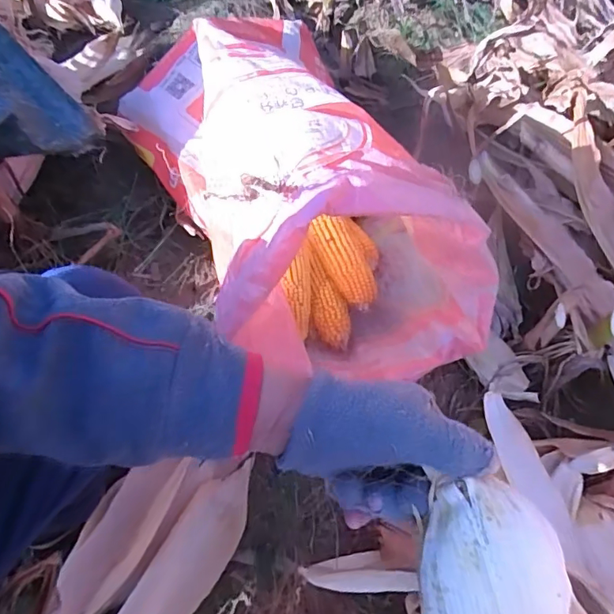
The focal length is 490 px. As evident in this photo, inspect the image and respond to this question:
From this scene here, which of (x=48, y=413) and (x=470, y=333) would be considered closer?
(x=48, y=413)

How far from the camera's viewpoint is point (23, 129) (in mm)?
692

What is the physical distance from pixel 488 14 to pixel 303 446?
4.190ft

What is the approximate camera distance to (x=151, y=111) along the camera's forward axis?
2.889 ft

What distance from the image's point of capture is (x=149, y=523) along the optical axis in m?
0.649

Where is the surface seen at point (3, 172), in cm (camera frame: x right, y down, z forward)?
(-48.0, -21.5, 76.5)

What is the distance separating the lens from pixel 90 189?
0.947 m

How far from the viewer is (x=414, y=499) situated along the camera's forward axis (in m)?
0.283

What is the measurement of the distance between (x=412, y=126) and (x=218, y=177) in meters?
0.537

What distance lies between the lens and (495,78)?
938 mm

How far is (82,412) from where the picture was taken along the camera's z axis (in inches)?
10.41

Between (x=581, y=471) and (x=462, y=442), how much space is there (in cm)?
47.2

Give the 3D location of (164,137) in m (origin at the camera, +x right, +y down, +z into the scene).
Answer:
(-0.251, -0.303, 0.843)

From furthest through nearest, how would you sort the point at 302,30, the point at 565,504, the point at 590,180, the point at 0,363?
the point at 302,30, the point at 590,180, the point at 565,504, the point at 0,363

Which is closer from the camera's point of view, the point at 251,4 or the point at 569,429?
the point at 569,429

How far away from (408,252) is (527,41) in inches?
23.79

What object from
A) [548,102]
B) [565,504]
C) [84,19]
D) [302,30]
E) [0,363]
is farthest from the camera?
[84,19]

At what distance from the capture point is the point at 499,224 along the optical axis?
829mm

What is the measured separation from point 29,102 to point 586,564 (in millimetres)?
950

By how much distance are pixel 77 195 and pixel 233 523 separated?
2.156 feet

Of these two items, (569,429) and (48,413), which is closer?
(48,413)

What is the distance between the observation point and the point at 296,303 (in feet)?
2.324

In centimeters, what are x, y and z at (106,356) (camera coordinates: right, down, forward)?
(-10.7, 2.5, 26.8)
